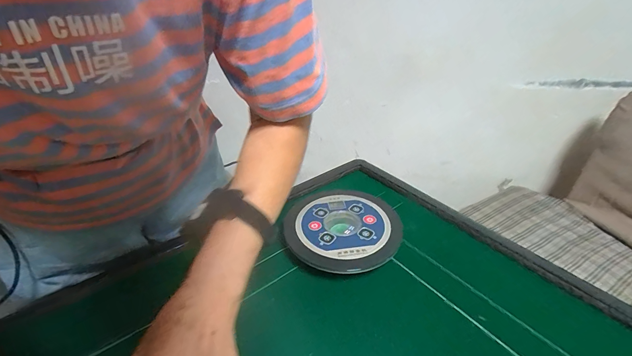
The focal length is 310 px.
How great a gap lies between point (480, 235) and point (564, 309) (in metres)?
0.147

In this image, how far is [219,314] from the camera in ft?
0.917

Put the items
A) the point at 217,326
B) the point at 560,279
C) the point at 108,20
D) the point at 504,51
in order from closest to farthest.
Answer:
the point at 108,20, the point at 217,326, the point at 560,279, the point at 504,51

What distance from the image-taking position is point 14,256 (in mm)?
449

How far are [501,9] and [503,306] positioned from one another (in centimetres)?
62.6

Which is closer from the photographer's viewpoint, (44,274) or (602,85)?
(44,274)

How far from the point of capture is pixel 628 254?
71.1cm

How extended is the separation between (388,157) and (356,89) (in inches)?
9.67

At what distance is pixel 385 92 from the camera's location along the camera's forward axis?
2.986 ft

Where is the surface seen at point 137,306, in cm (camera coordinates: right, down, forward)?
(-25.7, 18.4, 44.1)

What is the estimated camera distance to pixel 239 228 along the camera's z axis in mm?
308

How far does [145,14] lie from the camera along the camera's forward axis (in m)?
0.229

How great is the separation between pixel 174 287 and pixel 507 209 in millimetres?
847

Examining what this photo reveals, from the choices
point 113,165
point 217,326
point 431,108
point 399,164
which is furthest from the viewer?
point 399,164

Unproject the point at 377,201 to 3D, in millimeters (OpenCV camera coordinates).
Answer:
(110, 43, 551)

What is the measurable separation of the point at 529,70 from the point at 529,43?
0.078 meters

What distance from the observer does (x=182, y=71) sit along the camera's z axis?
283 millimetres

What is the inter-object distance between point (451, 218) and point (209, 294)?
1.462 feet

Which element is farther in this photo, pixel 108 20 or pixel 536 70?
pixel 536 70

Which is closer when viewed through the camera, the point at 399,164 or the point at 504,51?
the point at 504,51

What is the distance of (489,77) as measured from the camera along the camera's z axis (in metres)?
0.843

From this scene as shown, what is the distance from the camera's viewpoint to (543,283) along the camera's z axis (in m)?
0.447

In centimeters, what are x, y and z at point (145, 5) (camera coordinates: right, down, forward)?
(-12.6, -12.7, 22.7)
